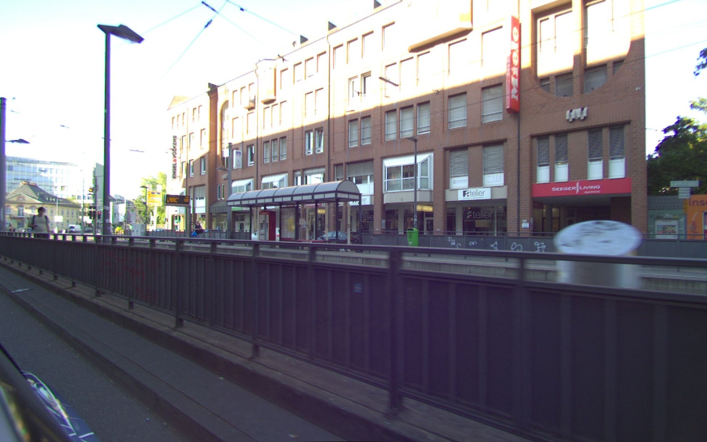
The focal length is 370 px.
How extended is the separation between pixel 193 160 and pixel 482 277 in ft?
139

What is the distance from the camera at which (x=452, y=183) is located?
77.2 ft

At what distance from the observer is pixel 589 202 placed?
24814mm

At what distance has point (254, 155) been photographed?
41.9m

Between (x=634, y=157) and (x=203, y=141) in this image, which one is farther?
(x=203, y=141)

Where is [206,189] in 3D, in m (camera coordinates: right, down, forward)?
(-16.54, -3.43, 42.82)

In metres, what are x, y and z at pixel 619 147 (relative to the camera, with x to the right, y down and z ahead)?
(15.90, -4.14, 21.52)

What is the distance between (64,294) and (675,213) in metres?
24.9

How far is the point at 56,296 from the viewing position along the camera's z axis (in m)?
6.78

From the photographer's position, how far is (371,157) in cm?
2715

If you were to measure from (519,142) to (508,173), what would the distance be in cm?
172

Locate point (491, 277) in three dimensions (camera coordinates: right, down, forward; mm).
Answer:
(3973, 1560, 10202)

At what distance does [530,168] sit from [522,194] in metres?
1.42

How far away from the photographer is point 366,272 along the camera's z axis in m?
11.5

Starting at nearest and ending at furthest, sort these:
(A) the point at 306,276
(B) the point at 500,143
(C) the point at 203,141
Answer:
(A) the point at 306,276 → (B) the point at 500,143 → (C) the point at 203,141

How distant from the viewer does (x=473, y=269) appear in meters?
10.5

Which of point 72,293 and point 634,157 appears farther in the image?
point 634,157

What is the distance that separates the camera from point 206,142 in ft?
141

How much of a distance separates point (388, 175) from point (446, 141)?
4.90 meters

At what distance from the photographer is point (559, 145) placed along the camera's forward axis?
19.5 metres

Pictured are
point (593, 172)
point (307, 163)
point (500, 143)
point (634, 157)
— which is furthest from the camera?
point (307, 163)

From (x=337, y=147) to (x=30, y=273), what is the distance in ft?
74.5
